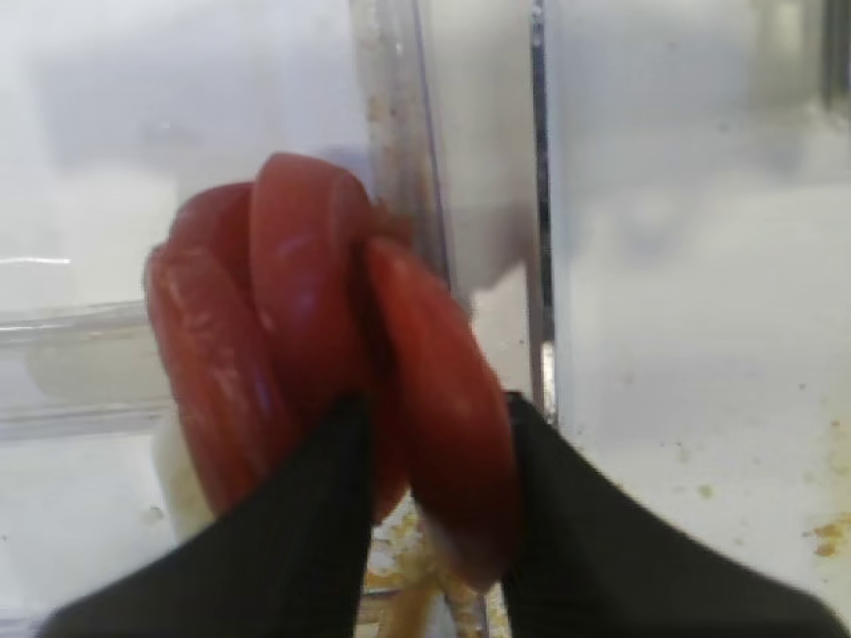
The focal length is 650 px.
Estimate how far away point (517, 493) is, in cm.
9.4
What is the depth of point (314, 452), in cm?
9.2
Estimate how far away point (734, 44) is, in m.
0.14
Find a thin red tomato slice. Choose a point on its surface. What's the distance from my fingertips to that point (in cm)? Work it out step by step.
Where the fingertips would meet: pixel (432, 438), depth ≈ 12.1 cm
Thin red tomato slice: pixel (456, 428), depth ≈ 9.6 cm
Ahead = object depth - fingertip depth = 9.6 - 12.1 = -2.5 cm
Right of the fingertips ≈ 0.3 cm
Down from the fingertips ≈ -0.7 cm
Distance = √(ahead² + right² + down²) = √((-2.5)² + 0.3² + (-0.7)²) = 2.6 cm
